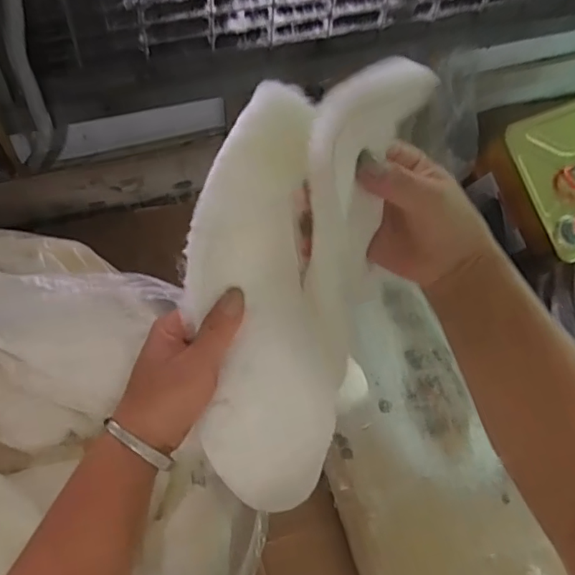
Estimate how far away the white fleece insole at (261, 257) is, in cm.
34.5
